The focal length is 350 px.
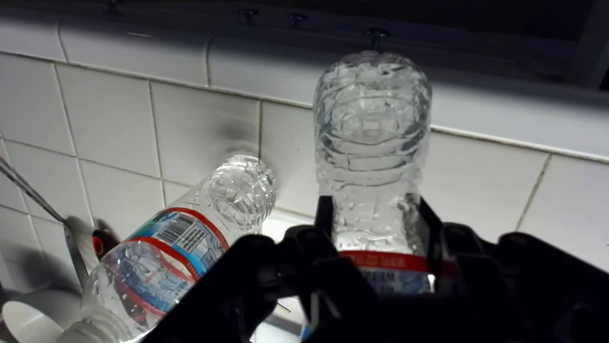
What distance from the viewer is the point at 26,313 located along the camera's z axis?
51.0 centimetres

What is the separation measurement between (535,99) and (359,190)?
162mm

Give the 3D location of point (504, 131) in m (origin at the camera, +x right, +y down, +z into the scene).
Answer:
(0.139, -0.030, 0.247)

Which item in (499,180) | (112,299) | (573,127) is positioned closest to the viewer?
(112,299)

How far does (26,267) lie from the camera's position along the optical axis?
0.54m

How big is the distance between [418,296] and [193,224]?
0.17 m

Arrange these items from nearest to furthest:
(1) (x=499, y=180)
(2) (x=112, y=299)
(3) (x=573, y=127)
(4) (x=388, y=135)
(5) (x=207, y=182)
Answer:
(4) (x=388, y=135), (2) (x=112, y=299), (3) (x=573, y=127), (1) (x=499, y=180), (5) (x=207, y=182)

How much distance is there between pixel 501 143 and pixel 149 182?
0.34 m

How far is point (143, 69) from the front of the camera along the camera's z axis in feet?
1.05

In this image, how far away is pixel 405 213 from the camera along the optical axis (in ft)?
0.50

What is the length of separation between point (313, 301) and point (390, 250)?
5.0cm

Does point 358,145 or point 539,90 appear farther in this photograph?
point 539,90

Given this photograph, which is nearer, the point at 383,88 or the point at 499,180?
the point at 383,88

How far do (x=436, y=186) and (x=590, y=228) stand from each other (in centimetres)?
11.1

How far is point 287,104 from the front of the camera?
0.29 metres

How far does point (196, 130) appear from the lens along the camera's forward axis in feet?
1.09

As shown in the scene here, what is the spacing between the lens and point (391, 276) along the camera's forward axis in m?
0.13

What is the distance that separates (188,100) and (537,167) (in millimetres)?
290

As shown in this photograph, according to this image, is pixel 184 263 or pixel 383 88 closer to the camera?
pixel 383 88

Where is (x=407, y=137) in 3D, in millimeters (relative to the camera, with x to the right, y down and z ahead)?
(45, -16, 155)

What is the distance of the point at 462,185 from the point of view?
0.904 ft

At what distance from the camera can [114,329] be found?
0.630 ft

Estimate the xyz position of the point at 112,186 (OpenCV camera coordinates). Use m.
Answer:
(-0.224, 0.014, 0.403)
